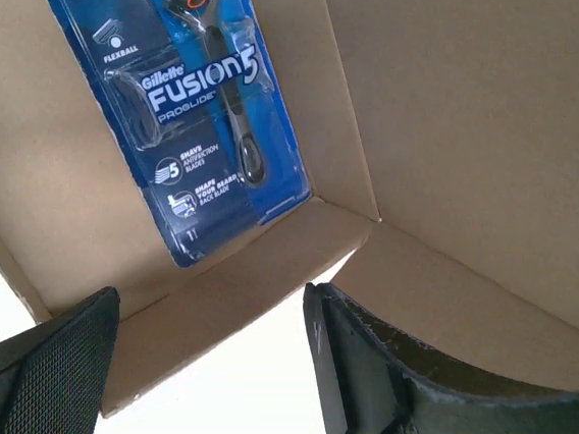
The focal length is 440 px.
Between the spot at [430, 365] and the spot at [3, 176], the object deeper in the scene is the spot at [3, 176].
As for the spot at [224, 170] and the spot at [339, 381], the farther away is the spot at [224, 170].
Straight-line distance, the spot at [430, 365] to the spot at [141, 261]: 19.8cm.
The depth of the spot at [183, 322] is 23.5cm.
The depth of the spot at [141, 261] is 24.7cm.
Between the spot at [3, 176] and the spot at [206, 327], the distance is 12.6cm.
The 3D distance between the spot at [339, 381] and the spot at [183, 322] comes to 14.3cm.
